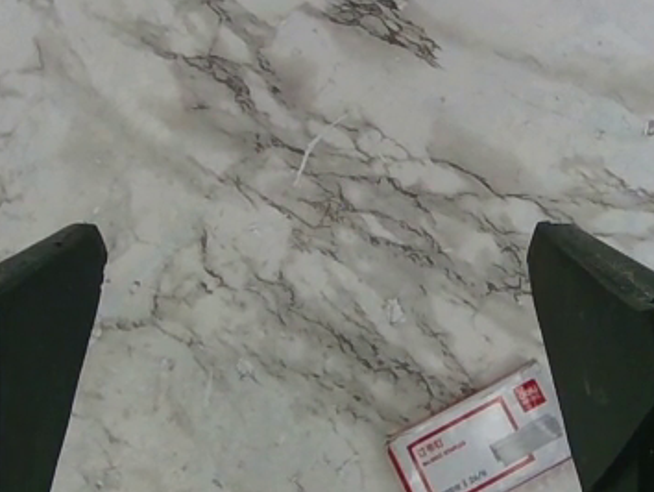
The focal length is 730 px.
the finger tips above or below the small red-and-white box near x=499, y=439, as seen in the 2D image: above
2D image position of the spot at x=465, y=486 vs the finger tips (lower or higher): lower
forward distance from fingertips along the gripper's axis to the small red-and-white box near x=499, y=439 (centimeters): 1.1
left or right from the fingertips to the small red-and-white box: right
